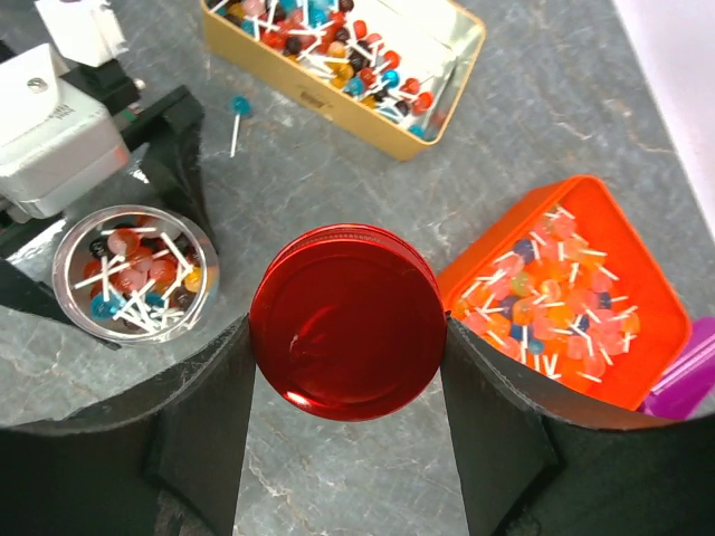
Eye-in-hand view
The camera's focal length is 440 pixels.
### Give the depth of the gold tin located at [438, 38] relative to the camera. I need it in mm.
Looks like 380 mm.

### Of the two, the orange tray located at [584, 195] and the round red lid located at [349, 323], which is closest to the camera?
The round red lid is closer to the camera.

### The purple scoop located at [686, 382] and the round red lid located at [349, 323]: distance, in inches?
17 in or so.

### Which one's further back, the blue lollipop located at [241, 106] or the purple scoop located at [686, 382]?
The purple scoop is the farther one.

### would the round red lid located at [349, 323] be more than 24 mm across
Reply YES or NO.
YES

